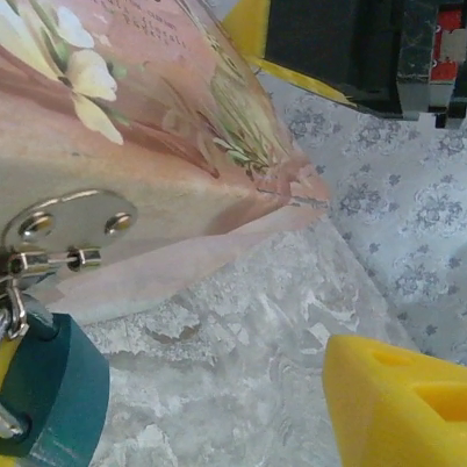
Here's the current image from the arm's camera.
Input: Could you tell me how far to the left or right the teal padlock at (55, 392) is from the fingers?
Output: left 20mm
